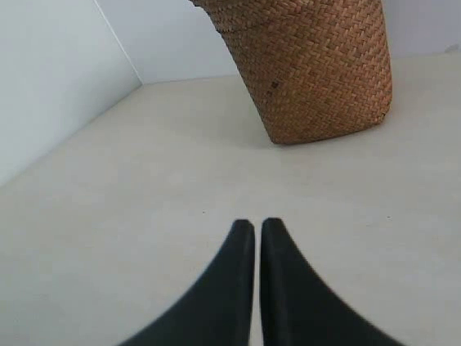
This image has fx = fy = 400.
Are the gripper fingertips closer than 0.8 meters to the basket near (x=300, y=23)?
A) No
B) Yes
B) Yes
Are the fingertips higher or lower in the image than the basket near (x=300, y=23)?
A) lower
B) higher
A) lower
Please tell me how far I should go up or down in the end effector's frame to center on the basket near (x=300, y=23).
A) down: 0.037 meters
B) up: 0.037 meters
B) up: 0.037 meters
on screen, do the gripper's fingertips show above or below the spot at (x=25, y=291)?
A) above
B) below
A) above
